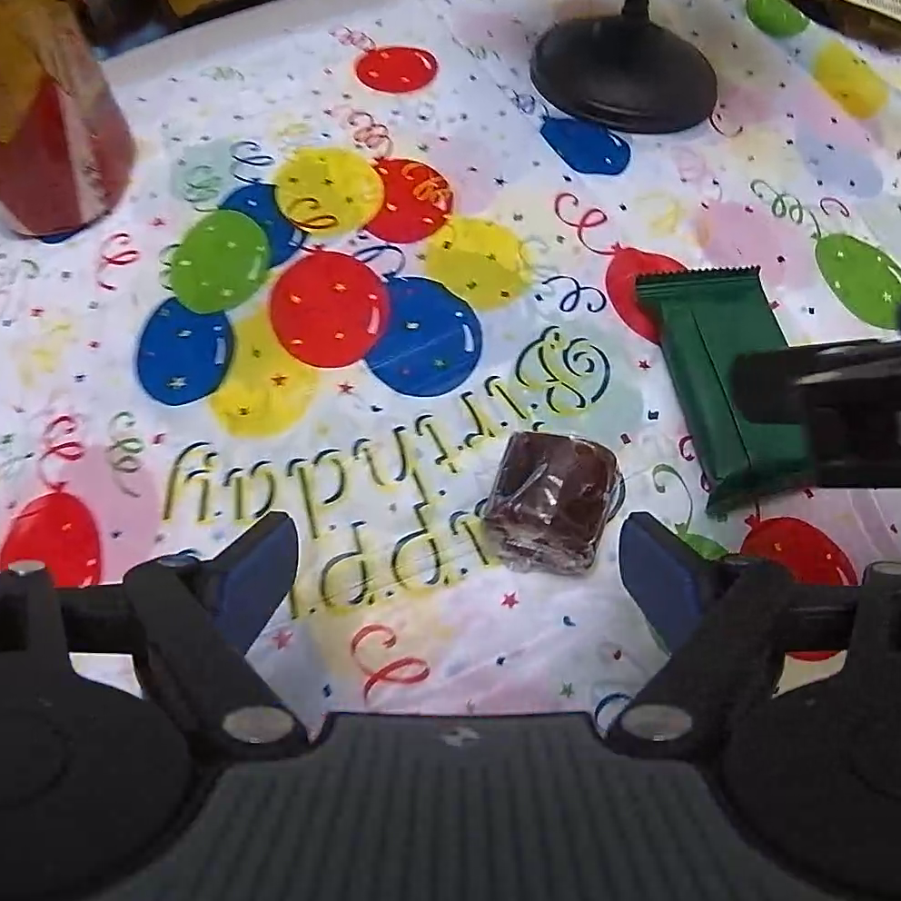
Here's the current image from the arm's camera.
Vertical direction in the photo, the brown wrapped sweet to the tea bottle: up.
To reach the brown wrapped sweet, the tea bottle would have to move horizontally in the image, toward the right.
